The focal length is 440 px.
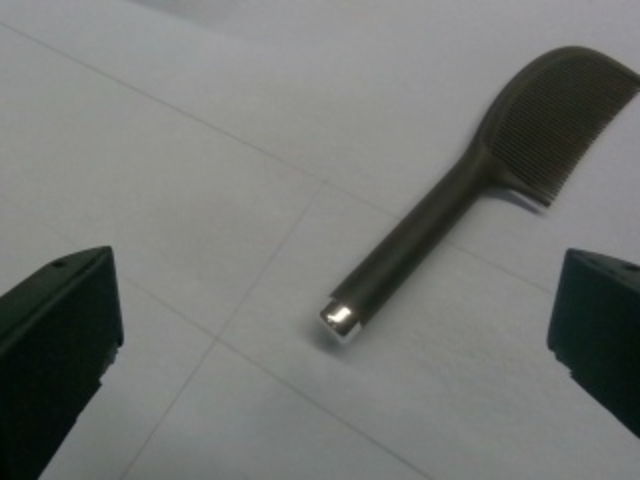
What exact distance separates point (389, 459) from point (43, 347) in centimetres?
14.5

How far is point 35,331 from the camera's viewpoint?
62 millimetres

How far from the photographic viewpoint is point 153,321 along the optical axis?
0.192 m

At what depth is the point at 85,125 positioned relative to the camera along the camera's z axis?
0.237 metres

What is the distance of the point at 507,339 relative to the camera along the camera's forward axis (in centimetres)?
18.9

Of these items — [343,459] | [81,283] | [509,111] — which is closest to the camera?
[81,283]

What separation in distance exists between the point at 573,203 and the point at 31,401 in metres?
0.227

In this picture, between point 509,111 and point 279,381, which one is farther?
point 509,111

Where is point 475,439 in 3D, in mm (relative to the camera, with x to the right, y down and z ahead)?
(60, 78, 173)

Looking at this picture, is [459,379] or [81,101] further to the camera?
[81,101]

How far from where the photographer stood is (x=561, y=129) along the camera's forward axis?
22.5 cm

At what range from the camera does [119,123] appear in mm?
237

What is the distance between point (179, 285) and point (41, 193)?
9.5 centimetres

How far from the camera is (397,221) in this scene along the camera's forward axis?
0.211 metres

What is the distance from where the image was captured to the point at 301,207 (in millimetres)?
215

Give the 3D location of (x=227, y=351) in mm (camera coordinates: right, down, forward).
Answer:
(-41, 48, 187)

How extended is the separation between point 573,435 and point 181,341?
16.3cm

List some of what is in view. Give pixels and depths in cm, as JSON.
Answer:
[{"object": "comb", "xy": [471, 189], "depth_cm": 20.4}]
